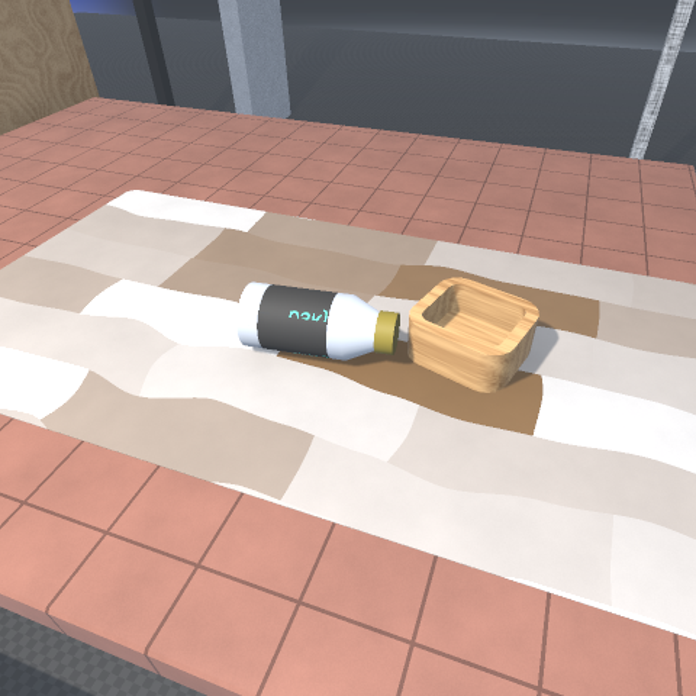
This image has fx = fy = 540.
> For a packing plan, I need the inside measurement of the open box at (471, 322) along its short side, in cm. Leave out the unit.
5.4
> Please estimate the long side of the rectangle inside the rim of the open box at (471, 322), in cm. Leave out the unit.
6.0
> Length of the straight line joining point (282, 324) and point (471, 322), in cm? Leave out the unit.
14.4
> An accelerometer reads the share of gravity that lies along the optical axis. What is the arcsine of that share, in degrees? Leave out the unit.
41
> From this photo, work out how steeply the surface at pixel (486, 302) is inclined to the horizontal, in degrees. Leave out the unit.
89
